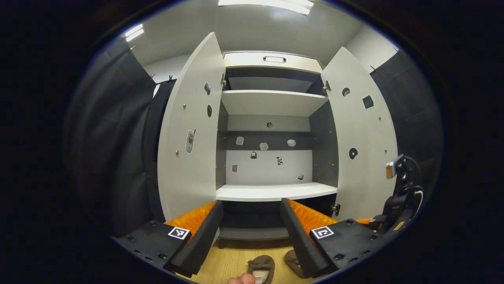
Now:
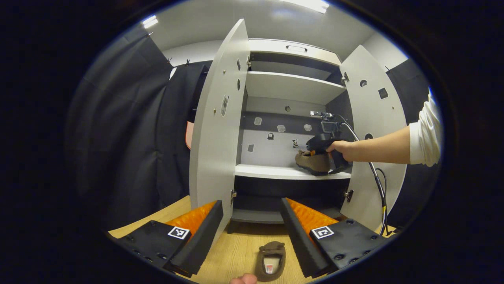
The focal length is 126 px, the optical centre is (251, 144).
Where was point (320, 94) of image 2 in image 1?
[302, 107]
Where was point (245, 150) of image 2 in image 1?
[229, 171]
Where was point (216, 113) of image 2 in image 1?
[180, 154]
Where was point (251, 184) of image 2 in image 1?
[236, 204]
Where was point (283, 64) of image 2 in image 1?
[261, 79]
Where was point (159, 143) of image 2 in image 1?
[147, 164]
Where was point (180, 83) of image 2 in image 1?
[164, 101]
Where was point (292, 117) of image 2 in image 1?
[274, 133]
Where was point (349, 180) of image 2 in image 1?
[335, 195]
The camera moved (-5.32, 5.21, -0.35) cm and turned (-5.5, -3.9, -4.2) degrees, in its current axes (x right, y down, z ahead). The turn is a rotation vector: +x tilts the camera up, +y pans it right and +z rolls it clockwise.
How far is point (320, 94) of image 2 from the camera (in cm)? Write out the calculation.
In image 1: (302, 107)
Lens distortion: too large to triangulate
Estimated depth ≈ 56.2 cm
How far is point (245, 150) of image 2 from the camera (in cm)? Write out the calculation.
In image 1: (229, 171)
Lens distortion: small
With the camera's turn undone = (229, 171) rotated by (5.5, 3.9, 4.2) degrees = (237, 157)
Parallax in x = 237 − 245 = -8 px, too small to triangulate
Estimated depth ≈ 75.0 cm
